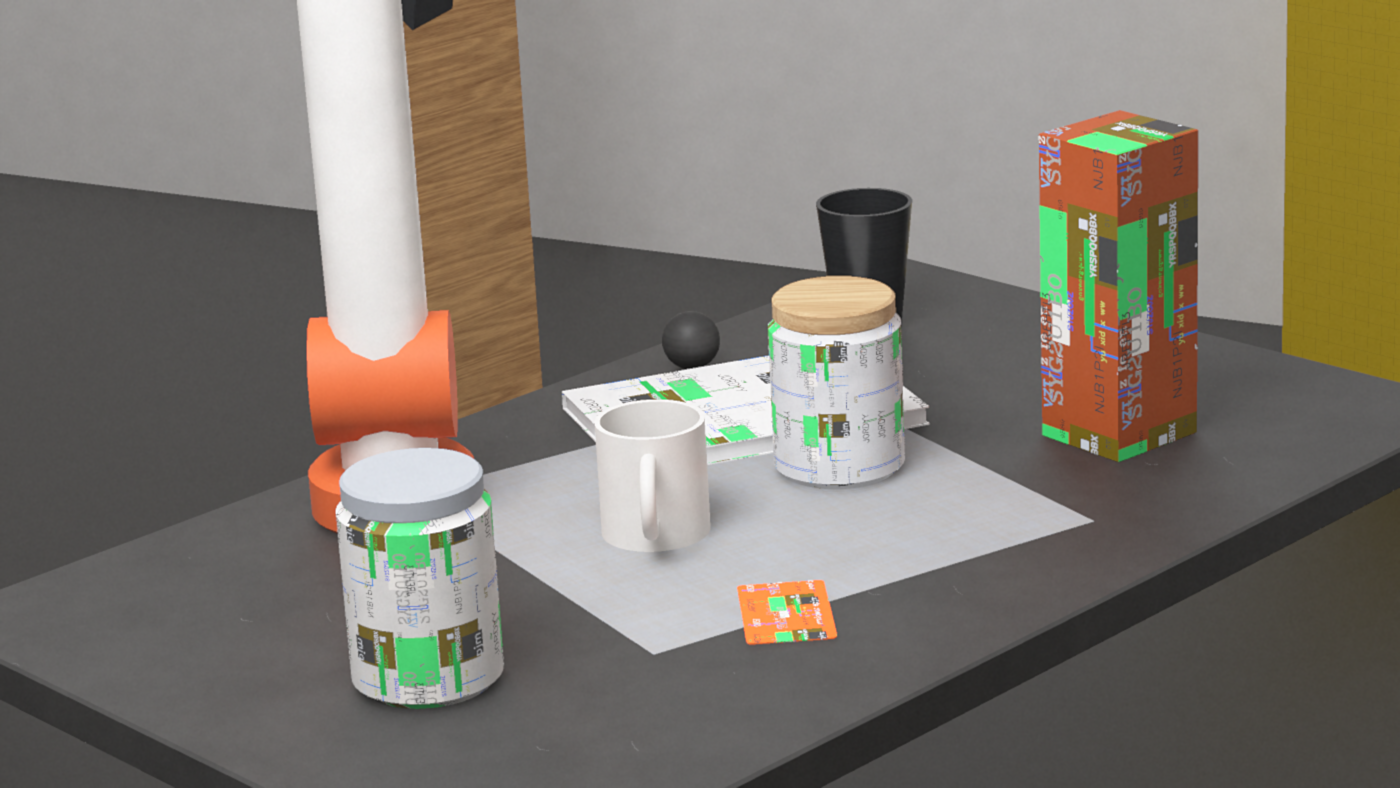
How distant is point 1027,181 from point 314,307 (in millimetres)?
1079

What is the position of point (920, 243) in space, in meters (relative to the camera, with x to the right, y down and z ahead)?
(0.327, -0.223, 4.810)

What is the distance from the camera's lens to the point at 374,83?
79.25 inches

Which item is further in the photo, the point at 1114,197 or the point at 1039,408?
the point at 1039,408

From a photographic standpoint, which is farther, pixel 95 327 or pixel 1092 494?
pixel 95 327

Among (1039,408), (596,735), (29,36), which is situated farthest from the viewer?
(29,36)

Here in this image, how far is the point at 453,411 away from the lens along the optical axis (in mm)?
2106

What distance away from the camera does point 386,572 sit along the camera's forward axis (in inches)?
72.15

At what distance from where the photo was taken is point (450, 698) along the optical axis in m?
1.861

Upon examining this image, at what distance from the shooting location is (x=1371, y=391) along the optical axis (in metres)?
2.270

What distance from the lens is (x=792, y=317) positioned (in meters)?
2.115

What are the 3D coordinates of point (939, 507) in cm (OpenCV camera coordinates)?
(15.6, 7.4, 211.0)

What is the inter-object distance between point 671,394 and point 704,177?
105.47 inches

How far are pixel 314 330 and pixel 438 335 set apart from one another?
0.081 m

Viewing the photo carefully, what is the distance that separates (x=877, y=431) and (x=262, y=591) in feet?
1.364

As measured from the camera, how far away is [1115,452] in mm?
2168

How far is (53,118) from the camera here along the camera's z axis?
5534 millimetres

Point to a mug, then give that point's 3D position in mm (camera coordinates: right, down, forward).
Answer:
(652, 475), at (-30, 51, 2018)
